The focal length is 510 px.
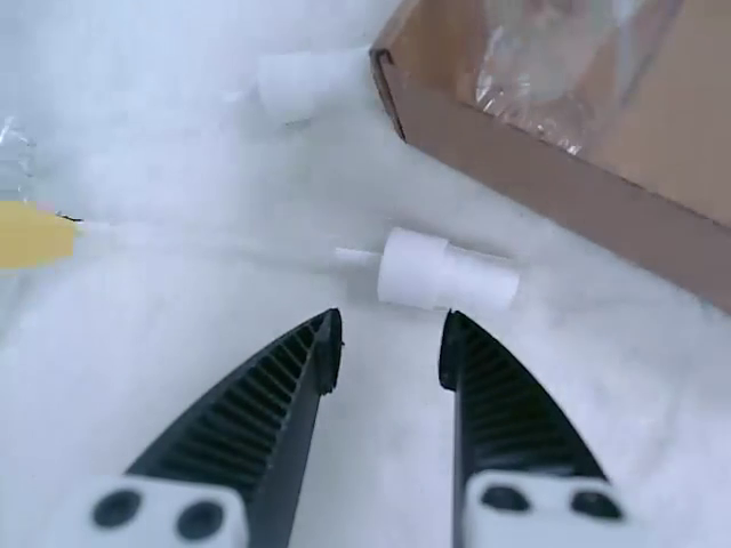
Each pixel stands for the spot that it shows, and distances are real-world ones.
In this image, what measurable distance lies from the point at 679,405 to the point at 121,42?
0.870 ft

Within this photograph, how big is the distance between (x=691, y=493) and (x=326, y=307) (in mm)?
125

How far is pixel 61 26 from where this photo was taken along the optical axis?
246 mm

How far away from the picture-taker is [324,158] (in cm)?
19.9

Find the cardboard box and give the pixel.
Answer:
[548,171]

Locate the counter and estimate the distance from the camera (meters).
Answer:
[138,344], 0.192 meters

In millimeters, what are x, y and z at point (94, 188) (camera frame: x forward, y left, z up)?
(217, 117, 36)

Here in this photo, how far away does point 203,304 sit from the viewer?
0.627ft

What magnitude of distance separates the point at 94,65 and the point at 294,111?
4.05 inches

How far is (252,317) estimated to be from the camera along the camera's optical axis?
0.19 meters

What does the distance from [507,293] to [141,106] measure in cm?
17.3

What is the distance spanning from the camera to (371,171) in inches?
7.67

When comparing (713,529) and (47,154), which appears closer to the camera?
(713,529)

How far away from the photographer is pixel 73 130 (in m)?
0.23

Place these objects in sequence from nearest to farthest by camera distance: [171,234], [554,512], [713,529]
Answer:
[554,512] < [713,529] < [171,234]

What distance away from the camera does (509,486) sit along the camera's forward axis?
8.0 cm

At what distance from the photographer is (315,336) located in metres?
0.13

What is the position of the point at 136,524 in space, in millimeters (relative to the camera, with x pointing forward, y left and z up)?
(71, 32, -34)

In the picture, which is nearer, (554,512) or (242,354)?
(554,512)
